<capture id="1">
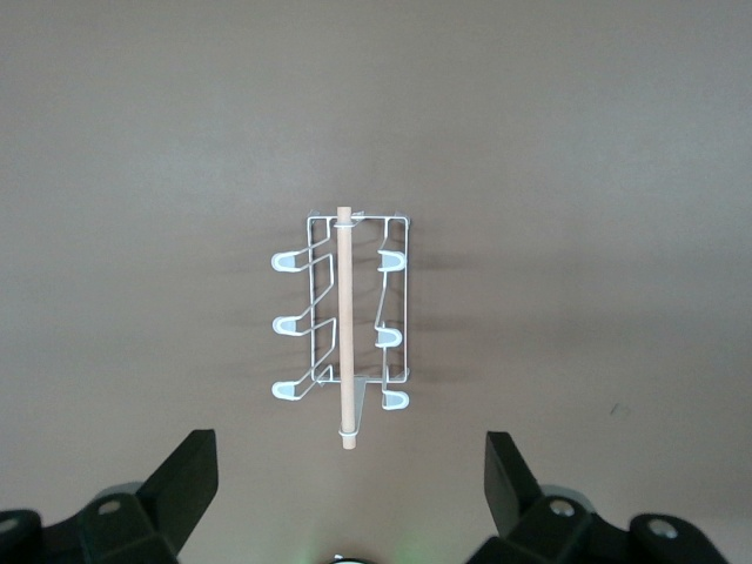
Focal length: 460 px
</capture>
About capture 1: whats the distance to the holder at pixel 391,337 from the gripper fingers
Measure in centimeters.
30.5
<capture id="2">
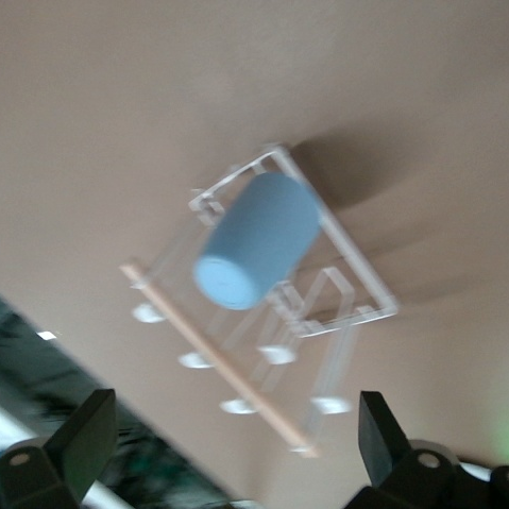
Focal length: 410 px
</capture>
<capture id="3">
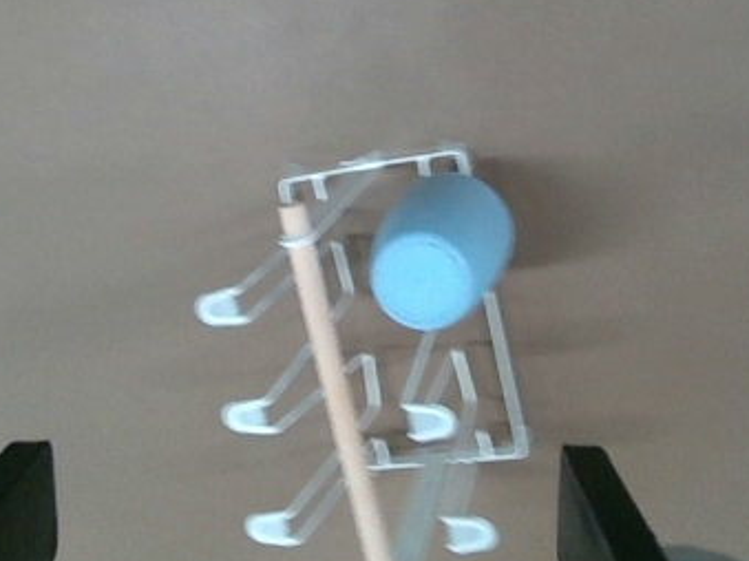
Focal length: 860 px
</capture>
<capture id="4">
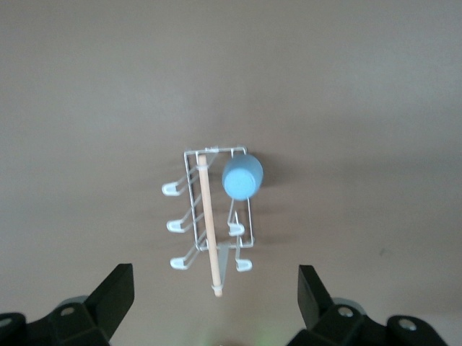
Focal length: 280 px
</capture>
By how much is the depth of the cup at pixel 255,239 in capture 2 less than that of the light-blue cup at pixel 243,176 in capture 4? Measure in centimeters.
15.3
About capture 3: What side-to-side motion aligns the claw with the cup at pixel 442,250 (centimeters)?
right by 5.1
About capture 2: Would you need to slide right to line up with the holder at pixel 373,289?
Yes.
